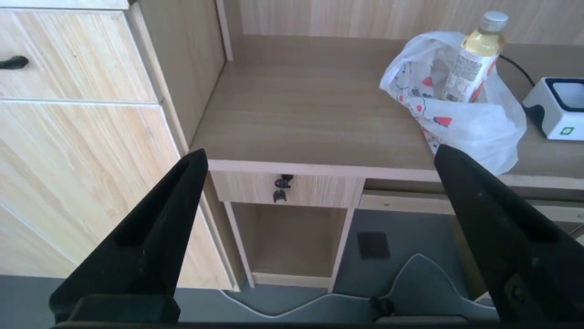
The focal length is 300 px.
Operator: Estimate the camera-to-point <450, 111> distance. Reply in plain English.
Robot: I'd estimate 446 mm.
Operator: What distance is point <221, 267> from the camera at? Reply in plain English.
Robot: The depth is 808 mm.
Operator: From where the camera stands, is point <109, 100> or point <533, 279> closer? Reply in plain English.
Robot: Should be point <533, 279>.
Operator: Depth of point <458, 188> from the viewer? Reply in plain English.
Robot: Roughly 113 mm.
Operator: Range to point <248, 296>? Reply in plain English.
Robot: Depth: 996 mm.
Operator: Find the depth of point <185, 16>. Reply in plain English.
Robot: Around 462 mm.
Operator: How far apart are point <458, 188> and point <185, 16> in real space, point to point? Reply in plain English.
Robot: I get 487 mm.
